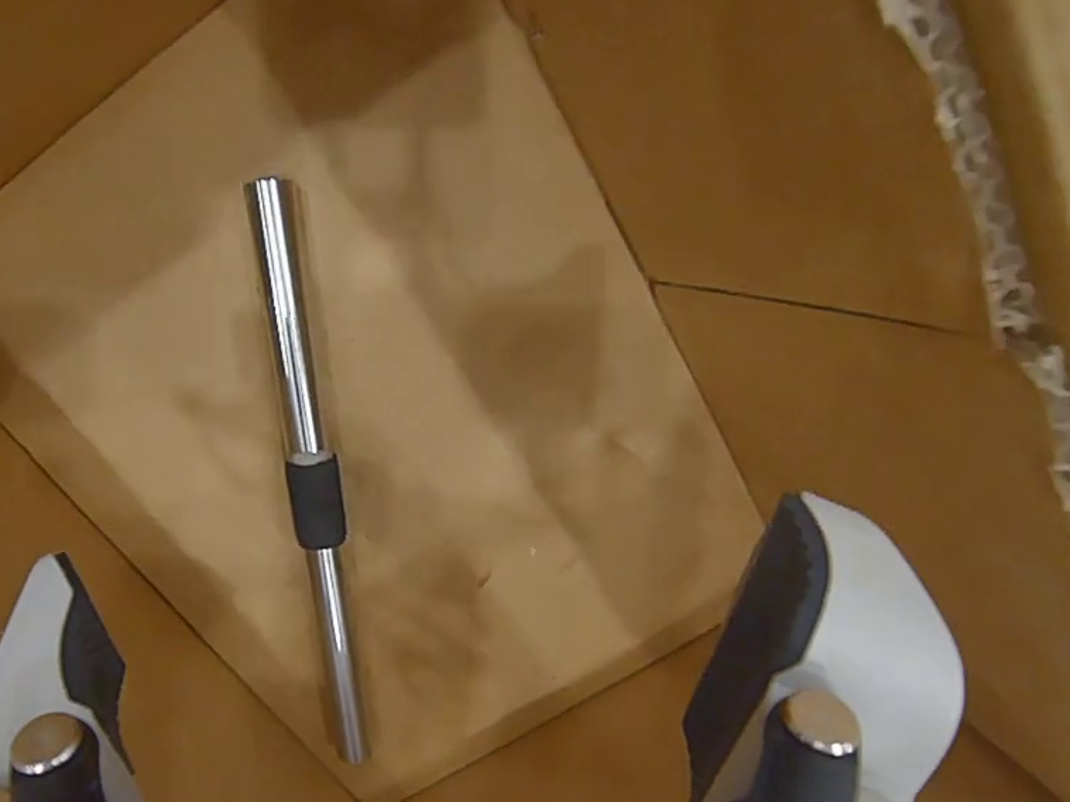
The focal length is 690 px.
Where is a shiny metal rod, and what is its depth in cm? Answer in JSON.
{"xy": [307, 435], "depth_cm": 24.0}
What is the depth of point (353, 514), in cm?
26.8
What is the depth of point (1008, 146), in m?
0.085
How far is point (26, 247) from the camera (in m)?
0.222
